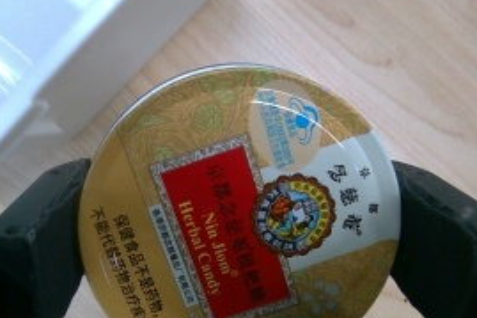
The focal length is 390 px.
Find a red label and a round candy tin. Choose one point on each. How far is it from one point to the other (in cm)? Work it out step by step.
Red label: at (211, 187), depth ~ 7.7 cm
Round candy tin: at (240, 206), depth ~ 7.8 cm
Offset in the image plane ~ 0.7 cm
Depth offset = 7.8 - 7.7 = 0.1 cm
Distance = sqrt(offset in the image plane**2 + depth offset**2) = sqrt(0.7**2 + 0.1**2) = 0.7 cm
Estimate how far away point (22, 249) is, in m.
0.06
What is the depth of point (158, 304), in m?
0.08
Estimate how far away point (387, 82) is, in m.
0.23
